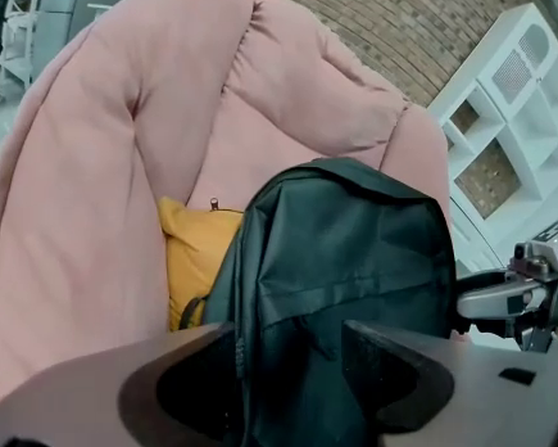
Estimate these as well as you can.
Point column 371, row 346 vs point column 263, row 132: is the first one nearer the camera?
=> yes
Less than 10 cm between the lens and point column 364, row 292?
=> no
depth from camera for point column 308, row 302
(Unit: cm)
=> roughly 15.1 cm
Depth comparison between point column 143, row 269 and point column 216, row 163: which is farther?
=> point column 216, row 163
